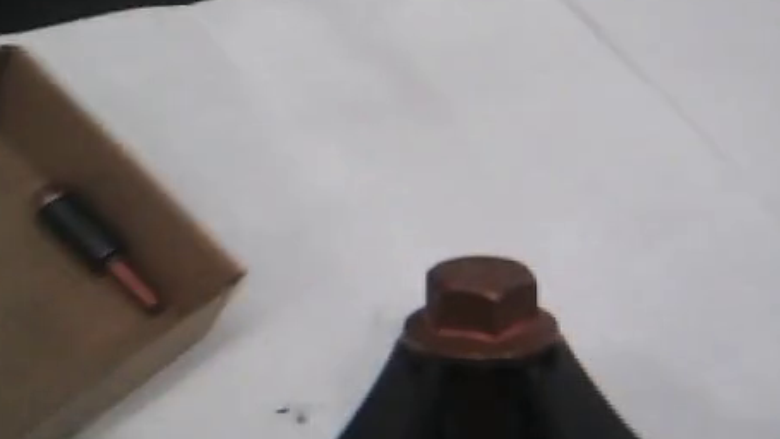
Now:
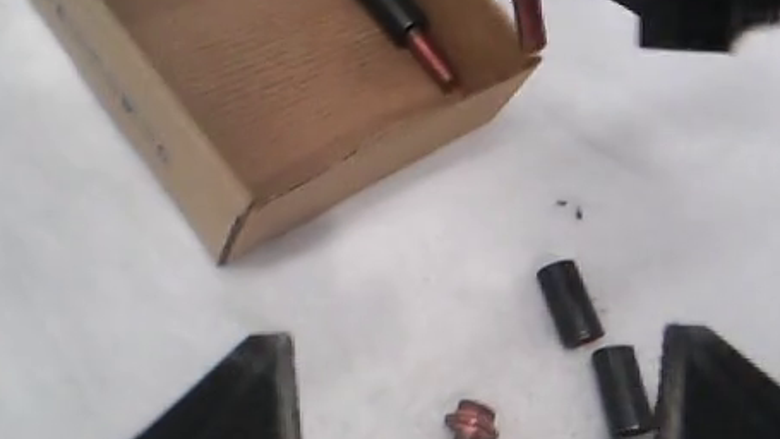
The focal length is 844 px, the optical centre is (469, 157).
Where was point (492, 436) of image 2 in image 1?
out of view
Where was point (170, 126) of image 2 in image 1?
out of view
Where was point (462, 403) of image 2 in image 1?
out of view
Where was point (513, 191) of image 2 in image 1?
[233, 410]
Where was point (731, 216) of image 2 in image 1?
hidden
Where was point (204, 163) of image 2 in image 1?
out of view
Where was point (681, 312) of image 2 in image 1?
out of view
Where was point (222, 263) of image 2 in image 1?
out of view
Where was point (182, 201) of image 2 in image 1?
out of view
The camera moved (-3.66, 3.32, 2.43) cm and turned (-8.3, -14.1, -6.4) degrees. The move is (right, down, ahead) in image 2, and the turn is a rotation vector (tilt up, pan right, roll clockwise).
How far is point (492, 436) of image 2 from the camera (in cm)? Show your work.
Same point in image 1: out of view, so can't triangulate
Estimated depth: about 31.0 cm
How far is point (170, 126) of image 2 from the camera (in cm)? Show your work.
Same point in image 1: out of view, so can't triangulate
Estimated depth: about 27.6 cm
